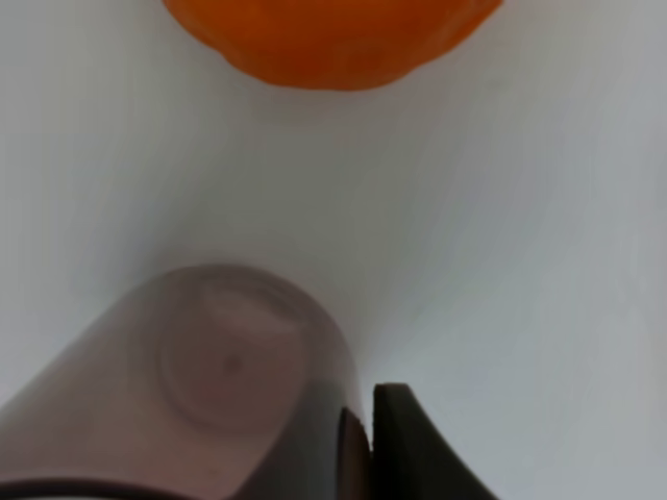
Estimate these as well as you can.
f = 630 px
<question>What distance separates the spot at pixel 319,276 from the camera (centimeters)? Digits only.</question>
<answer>15.6</answer>
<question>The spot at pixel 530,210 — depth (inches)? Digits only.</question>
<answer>5.7</answer>
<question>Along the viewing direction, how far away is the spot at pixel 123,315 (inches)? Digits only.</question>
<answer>6.5</answer>
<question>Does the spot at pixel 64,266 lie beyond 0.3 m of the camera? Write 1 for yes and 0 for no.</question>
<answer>0</answer>
